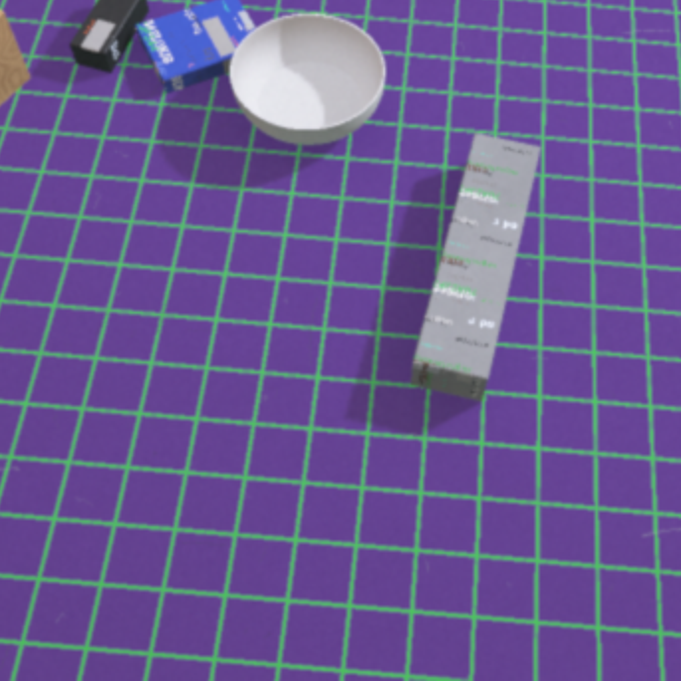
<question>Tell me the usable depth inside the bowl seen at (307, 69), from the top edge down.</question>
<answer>3.0 centimetres</answer>
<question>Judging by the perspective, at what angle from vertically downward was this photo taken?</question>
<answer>28 deg</answer>
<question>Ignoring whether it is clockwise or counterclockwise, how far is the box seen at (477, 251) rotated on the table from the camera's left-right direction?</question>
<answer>74 deg</answer>
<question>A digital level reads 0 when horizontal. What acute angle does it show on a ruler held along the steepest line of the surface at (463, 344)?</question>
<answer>0 deg</answer>
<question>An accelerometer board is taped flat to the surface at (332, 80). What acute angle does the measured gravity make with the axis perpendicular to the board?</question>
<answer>0 deg</answer>
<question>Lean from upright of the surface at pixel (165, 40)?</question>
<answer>90 deg</answer>
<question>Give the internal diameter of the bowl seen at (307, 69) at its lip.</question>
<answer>9.9 centimetres</answer>
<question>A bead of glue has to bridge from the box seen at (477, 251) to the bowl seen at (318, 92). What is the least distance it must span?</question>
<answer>6.8 centimetres</answer>
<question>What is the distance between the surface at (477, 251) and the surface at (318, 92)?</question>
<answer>17.9 centimetres</answer>
